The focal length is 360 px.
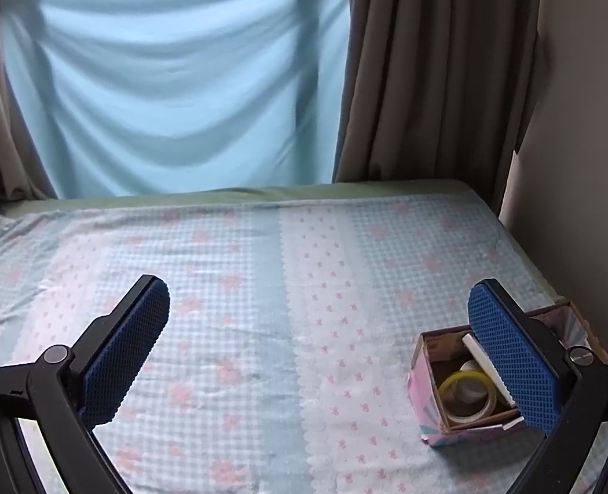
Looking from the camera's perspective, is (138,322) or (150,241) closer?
(138,322)

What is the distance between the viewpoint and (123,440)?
18.72 inches

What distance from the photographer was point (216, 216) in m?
0.903

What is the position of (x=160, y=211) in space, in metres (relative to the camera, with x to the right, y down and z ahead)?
(-0.387, -0.085, 0.903)

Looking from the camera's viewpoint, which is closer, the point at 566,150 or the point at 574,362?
the point at 574,362

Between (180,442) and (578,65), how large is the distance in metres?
1.173

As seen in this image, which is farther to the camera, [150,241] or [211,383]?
[150,241]

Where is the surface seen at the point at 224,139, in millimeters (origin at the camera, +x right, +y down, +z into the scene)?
(-267, -348, 1125)

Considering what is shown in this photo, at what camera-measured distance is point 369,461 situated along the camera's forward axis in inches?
18.63

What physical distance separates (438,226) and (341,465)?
62.4 centimetres

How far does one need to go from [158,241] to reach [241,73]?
22.39 inches

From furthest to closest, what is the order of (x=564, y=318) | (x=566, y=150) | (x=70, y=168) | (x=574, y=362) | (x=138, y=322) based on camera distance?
(x=70, y=168) > (x=566, y=150) > (x=564, y=318) > (x=138, y=322) > (x=574, y=362)

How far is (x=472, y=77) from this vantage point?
87.7 cm

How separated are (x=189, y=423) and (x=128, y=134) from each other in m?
0.953

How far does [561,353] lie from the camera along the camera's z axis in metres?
0.071

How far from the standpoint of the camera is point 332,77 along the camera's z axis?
1032 millimetres

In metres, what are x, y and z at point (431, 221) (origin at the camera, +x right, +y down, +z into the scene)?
(0.327, -0.059, 0.879)

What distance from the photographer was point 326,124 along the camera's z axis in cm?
112.6

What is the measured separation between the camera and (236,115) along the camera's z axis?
1.078 m

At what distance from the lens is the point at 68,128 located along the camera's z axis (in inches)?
40.13

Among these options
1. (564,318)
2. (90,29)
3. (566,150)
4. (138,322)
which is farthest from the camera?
(90,29)

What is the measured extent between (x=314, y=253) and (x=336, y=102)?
55.6 cm

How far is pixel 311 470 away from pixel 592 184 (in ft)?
2.871
